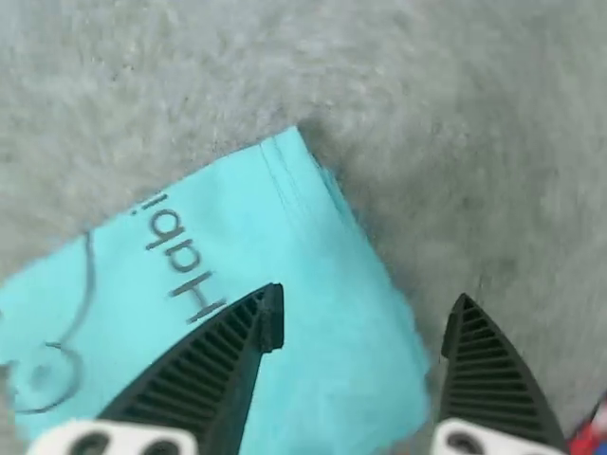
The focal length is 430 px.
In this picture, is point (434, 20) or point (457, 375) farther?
point (434, 20)

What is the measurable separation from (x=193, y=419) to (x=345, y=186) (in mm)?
131

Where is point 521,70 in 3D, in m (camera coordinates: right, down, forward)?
(0.095, -0.072, 0.197)

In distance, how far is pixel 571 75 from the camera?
0.198 meters

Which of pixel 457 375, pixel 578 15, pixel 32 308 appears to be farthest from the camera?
pixel 578 15

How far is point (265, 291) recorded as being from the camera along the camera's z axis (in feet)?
0.413

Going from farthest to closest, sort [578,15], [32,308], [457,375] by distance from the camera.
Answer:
[578,15] → [32,308] → [457,375]

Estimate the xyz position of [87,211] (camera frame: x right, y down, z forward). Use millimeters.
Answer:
(-99, -7, 189)

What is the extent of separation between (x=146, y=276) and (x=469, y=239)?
0.144 metres

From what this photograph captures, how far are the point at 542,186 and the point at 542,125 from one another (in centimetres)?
2.8

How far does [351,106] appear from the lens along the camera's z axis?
0.192 meters

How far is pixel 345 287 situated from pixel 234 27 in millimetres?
123

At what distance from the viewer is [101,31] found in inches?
7.22

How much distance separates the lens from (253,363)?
0.360 ft

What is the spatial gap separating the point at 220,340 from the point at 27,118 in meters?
0.149

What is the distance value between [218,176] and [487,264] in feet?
0.424

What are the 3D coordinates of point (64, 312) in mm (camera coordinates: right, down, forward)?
(-102, 35, 176)

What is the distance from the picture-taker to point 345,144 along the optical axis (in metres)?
0.193

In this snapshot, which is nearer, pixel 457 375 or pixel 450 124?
pixel 457 375

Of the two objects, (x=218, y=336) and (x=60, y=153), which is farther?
(x=60, y=153)

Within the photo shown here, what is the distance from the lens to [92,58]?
184mm

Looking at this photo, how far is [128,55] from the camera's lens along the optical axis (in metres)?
0.185

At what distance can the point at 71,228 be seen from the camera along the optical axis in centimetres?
18.9
